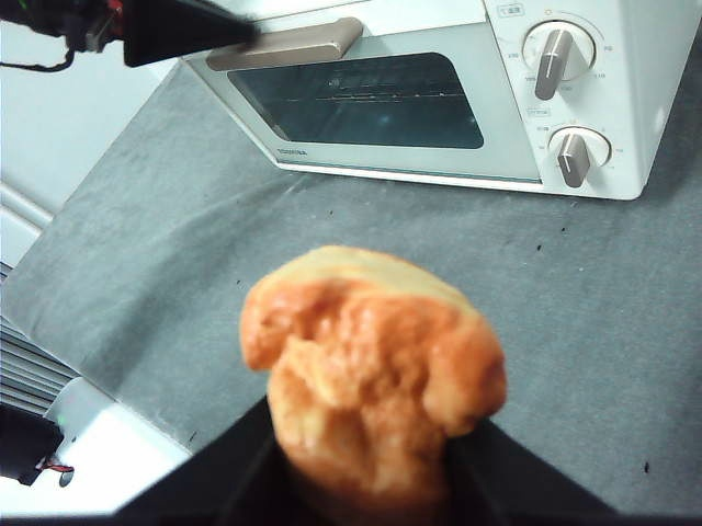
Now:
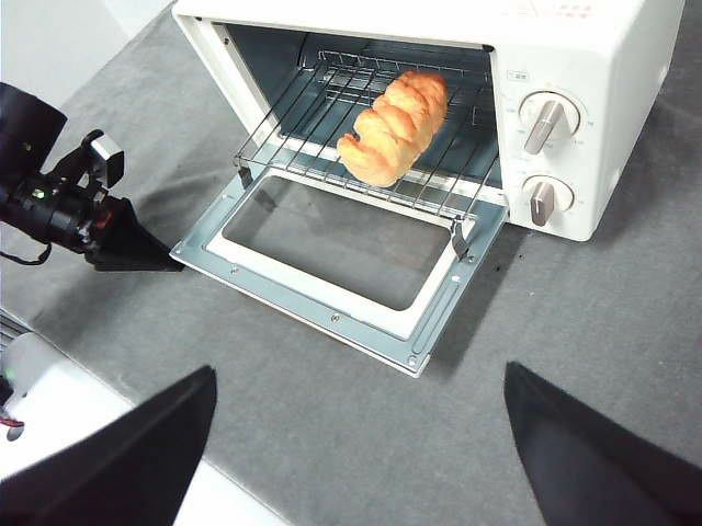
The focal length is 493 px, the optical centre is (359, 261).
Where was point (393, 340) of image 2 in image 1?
hidden
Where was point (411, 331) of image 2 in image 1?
hidden
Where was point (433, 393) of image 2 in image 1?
hidden
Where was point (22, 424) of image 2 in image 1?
[72, 469]
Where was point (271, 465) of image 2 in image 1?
hidden
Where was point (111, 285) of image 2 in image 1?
[148, 321]
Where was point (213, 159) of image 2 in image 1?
[236, 183]
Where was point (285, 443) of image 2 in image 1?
hidden
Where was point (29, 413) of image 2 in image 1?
[77, 457]
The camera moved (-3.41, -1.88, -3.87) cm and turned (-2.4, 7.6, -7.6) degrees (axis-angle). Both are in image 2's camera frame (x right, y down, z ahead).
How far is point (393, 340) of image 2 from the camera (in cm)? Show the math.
Same point in image 1: hidden, so can't triangulate
Depth ≈ 37.4 cm
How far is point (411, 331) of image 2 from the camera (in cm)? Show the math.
Same point in image 1: hidden, so can't triangulate
Depth ≈ 37.4 cm
